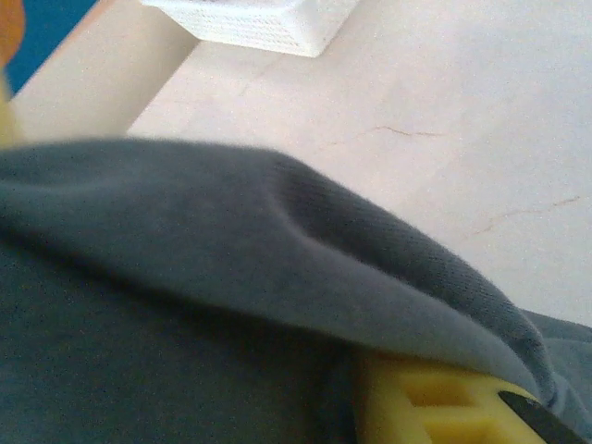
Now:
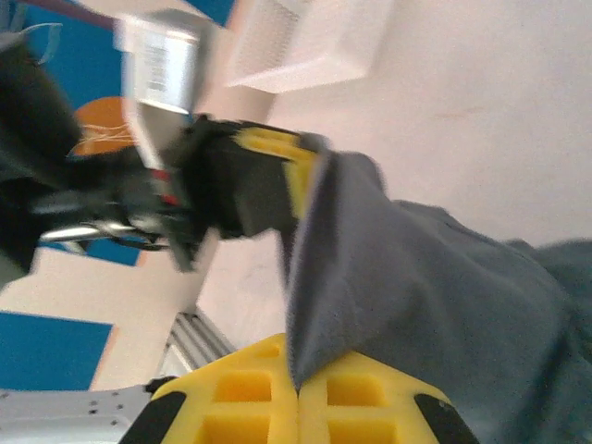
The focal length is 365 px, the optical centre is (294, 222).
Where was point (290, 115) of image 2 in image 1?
[211, 70]
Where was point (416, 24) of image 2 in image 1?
[382, 22]
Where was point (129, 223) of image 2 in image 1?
out of view
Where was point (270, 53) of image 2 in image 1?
out of view
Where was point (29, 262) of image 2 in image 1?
moved
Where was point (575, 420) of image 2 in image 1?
out of view
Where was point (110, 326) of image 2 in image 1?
out of view
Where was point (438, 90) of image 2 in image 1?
[391, 100]
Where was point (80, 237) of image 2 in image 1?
out of view
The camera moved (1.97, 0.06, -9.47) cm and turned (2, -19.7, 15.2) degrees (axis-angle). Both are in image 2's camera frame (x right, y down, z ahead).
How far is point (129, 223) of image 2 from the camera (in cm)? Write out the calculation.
Same point in image 1: out of view, so can't triangulate
Depth by eye ~ 21.8 cm
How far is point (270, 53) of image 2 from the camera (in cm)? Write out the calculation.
Same point in image 1: out of view, so can't triangulate
Depth by eye ~ 74.8 cm
